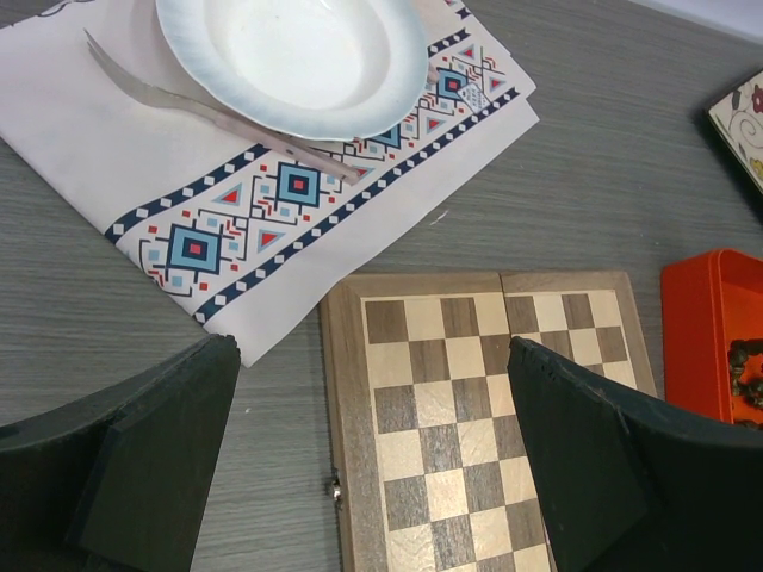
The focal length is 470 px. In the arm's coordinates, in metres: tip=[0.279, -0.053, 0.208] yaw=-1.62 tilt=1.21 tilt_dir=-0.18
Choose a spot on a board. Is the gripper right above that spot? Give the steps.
Board: at (433, 467)
Where the gripper would land: (283, 396)
Error right in the picture ≈ 0.100 m
Error up in the picture ≈ -0.047 m
Picture right, in the arm's axes = (cos(yaw), sin(yaw)) = (cos(-1.62), sin(-1.62)) = (-0.049, -0.999)
Picture up, in the arm's axes = (-sin(yaw), cos(yaw)) = (0.999, -0.049)
Move = error right * picture right + error up * picture up = 0.100 * (-0.049, -0.999) + (-0.047) * (0.999, -0.049) = (-0.052, -0.098) m
New position = tip + move = (0.279, -0.053) + (-0.052, -0.098) = (0.227, -0.151) m
Length of the move = sqrt((-0.052)^2 + (-0.098)^2) = 0.111 m
Lined up (within 0.02 m)? 0.111 >= 0.02, so no
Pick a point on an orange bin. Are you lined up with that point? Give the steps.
Orange bin: at (713, 288)
Where the gripper would land: (283, 396)
Error right in the picture ≈ 0.375 m
Error up in the picture ≈ 0.099 m
Picture right, in the arm's axes = (cos(yaw), sin(yaw)) = (cos(-1.62), sin(-1.62)) = (-0.049, -0.999)
Picture up, in the arm's axes = (-sin(yaw), cos(yaw)) = (0.999, -0.049)
Move = error right * picture right + error up * picture up = 0.375 * (-0.049, -0.999) + 0.099 * (0.999, -0.049) = (0.081, -0.379) m
New position = tip + move = (0.279, -0.053) + (0.081, -0.379) = (0.360, -0.432) m
Length of the move = sqrt(0.081^2 + (-0.379)^2) = 0.388 m
Lined up (within 0.02 m)? 0.388 >= 0.02, so no
